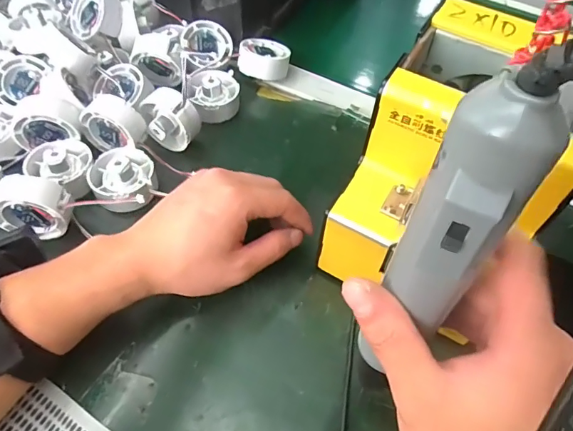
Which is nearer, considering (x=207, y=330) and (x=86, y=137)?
(x=207, y=330)

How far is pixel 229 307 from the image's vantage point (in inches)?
13.13

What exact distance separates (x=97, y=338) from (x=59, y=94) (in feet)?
0.72

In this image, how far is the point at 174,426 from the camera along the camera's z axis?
0.28 meters

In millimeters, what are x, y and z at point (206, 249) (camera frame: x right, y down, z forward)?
(-51, 21, 281)

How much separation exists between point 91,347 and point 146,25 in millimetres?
347

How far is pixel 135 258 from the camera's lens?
27.8cm

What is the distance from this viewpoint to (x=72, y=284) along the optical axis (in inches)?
10.48

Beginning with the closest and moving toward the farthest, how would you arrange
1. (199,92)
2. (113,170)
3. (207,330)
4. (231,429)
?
(231,429) < (207,330) < (113,170) < (199,92)

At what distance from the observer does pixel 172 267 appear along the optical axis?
0.28 metres

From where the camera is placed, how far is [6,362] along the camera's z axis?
0.25 metres

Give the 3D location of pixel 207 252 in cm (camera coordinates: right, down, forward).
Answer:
(-5.0, 2.4, 28.1)

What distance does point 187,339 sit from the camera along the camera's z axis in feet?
1.04

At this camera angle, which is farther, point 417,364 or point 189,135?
point 189,135

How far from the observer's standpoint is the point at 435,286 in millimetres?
170

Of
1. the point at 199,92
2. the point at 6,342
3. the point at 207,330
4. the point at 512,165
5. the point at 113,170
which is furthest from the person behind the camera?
the point at 199,92

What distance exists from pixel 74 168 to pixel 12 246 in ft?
0.34

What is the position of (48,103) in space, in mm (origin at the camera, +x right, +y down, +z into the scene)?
(-207, -98, 388)

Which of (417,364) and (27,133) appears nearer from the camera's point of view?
(417,364)

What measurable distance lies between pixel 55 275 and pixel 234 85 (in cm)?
27.1

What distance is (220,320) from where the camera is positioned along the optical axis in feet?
1.07

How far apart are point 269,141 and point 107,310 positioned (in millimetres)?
238
